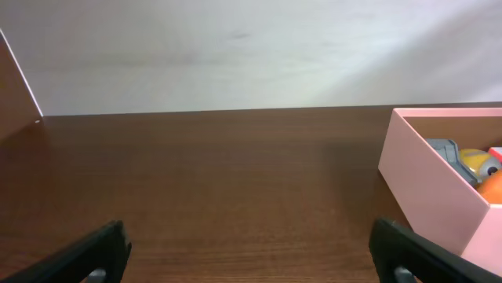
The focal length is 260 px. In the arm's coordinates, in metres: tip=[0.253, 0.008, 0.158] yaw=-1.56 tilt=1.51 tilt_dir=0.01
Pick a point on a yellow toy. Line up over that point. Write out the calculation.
Yellow toy: pixel (483, 164)
Where the gripper would land: below the image
Offset right in the image ≈ 0.285 m
Offset up in the image ≈ 0.192 m
Image right, in the arm's axes = (cos(yaw), sin(yaw)) = (cos(-1.56), sin(-1.56)) = (0.011, -1.000)
Image up, in the arm's axes = (-sin(yaw), cos(yaw)) = (1.000, 0.011)
Move = offset right · image right + offset up · image up = 0.285 · (0.011, -1.000) + 0.192 · (1.000, 0.011) = (0.195, -0.283) m
Goal = tip + move = (0.253, 0.008) + (0.195, -0.283) = (0.448, -0.275) m
Length of the move = √(0.195² + (-0.283)²) = 0.344 m
Lined up before the move (within 0.02 m)? 0.344 ≥ 0.02, so no
